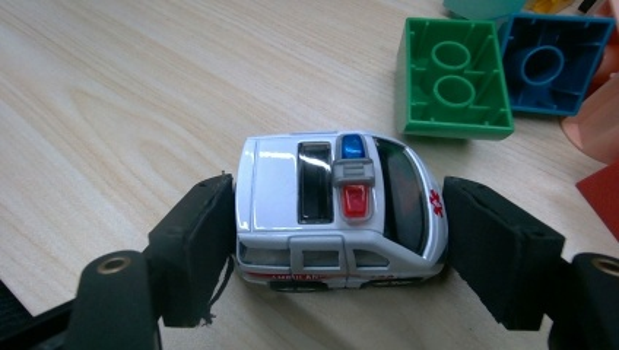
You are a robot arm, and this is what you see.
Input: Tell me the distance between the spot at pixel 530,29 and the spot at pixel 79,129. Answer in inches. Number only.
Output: 7.0
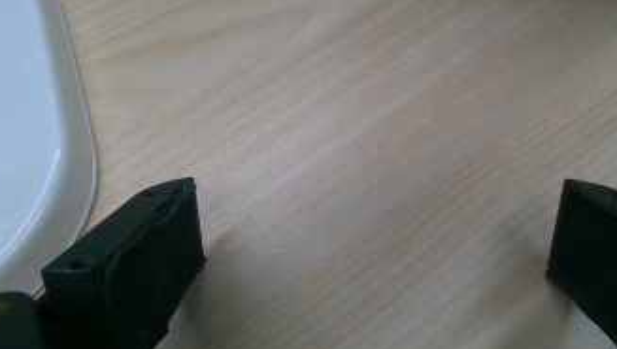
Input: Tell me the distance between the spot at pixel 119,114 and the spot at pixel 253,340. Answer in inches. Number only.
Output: 3.2
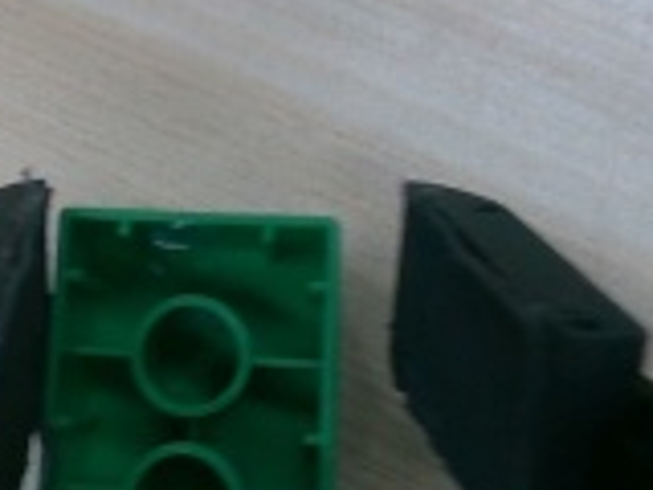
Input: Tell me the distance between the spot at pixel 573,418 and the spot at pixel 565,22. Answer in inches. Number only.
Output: 2.9
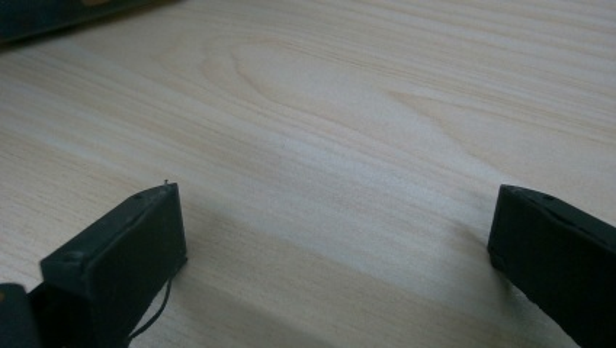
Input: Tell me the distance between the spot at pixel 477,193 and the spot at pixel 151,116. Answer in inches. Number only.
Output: 4.8
